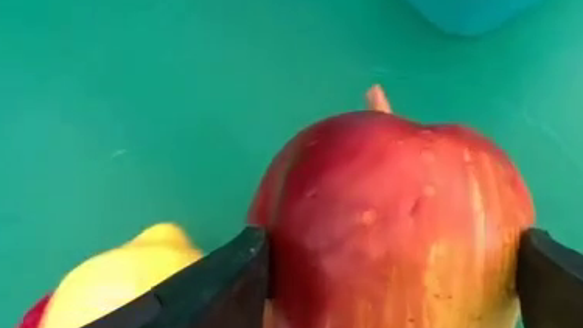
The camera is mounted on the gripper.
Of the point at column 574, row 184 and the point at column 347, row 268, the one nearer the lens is the point at column 347, row 268.
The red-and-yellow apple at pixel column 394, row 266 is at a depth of 98 mm.
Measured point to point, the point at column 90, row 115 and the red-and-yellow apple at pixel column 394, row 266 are 162 mm apart.
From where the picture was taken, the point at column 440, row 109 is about 191 mm away.
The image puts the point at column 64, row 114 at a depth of 219 mm.
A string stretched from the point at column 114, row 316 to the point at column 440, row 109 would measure 154 mm.
